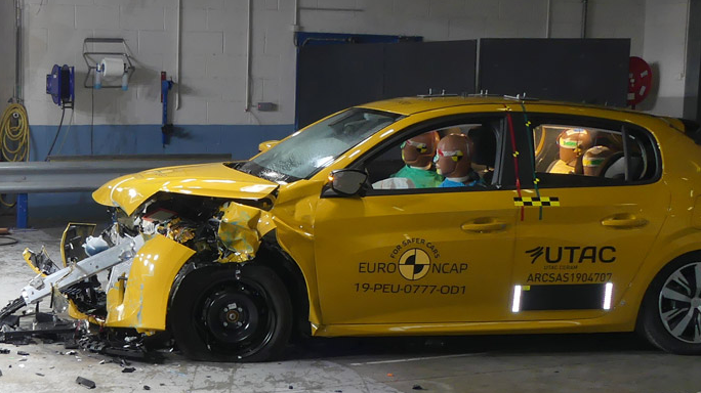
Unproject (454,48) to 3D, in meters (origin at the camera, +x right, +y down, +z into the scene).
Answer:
(1.32, -1.88, 13.06)

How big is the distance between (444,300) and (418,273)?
0.84 feet

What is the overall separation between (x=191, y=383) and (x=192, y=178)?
1323 mm

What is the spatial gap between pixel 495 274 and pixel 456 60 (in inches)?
272

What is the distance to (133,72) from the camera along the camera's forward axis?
13.4 meters

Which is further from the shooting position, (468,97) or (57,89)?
(57,89)

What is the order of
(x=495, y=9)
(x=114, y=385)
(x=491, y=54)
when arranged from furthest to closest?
(x=495, y=9) → (x=491, y=54) → (x=114, y=385)

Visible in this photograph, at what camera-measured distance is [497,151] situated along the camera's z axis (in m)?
6.67

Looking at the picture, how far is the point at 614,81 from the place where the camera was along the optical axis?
12.5 meters

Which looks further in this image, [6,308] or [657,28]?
[657,28]

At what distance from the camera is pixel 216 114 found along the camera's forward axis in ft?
45.9

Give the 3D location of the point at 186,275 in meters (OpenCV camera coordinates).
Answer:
(-0.99, 0.48, 6.21)

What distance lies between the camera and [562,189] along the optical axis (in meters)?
6.62

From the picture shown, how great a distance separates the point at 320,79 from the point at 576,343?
7.72m

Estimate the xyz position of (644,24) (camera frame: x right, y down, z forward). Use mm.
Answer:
(4742, -2789, 16519)

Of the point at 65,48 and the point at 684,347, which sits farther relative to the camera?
the point at 65,48

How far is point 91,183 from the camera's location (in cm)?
1226

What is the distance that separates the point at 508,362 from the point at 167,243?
2.34 metres

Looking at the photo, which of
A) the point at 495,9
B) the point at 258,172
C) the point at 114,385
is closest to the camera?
the point at 114,385

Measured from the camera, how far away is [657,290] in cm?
679

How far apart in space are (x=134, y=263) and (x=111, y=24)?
7.63m

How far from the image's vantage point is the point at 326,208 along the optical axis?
6281 millimetres

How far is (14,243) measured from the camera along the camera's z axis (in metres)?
10.8
